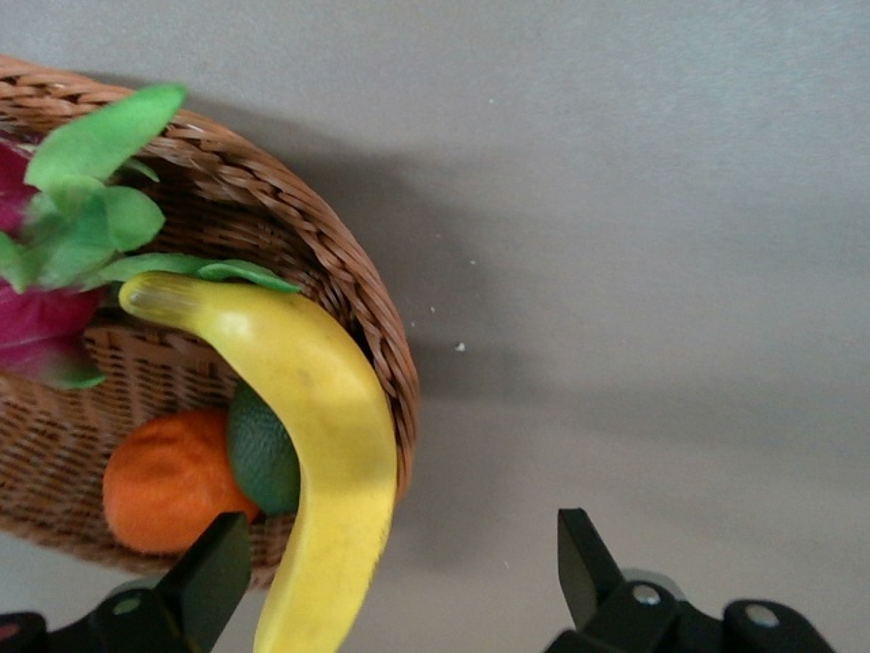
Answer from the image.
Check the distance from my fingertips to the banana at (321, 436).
My estimate: 0.045 metres.
